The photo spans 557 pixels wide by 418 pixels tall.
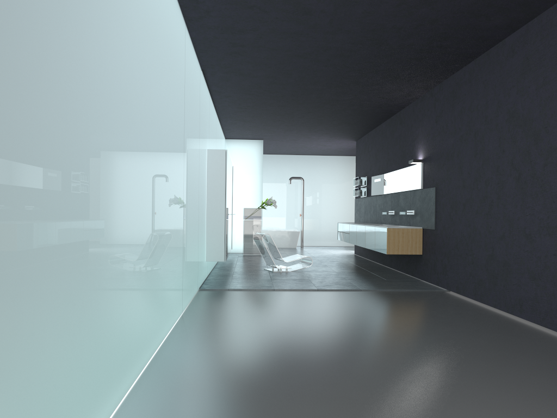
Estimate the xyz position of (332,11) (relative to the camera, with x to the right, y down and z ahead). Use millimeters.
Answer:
(660, -2534, 5885)

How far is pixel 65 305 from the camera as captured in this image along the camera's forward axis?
2315 mm

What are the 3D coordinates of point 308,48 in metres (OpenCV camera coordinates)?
(0.45, -2.55, 7.18)

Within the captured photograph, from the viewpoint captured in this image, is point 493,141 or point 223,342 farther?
point 493,141

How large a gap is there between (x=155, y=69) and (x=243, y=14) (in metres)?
2.12

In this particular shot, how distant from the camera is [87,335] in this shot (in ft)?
8.66

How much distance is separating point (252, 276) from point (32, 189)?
8.22m

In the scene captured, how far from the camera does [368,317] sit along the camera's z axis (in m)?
6.27

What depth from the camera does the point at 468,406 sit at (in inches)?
133

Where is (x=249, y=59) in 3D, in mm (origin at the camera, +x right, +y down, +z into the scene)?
(-457, -2567, 7720)

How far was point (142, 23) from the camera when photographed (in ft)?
12.7

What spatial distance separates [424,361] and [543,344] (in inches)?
62.6

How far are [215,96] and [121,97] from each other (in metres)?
7.15

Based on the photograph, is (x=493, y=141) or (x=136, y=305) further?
(x=493, y=141)

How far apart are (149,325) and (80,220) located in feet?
6.61

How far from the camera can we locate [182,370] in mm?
4053

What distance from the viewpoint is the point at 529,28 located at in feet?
20.1

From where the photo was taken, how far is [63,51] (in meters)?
2.25

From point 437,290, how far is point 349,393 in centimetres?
552

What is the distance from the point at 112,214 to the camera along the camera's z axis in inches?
122

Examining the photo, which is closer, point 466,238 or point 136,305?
point 136,305

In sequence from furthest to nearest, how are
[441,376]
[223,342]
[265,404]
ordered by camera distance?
[223,342], [441,376], [265,404]

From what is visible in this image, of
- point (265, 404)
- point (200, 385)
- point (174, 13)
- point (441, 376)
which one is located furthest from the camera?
point (174, 13)
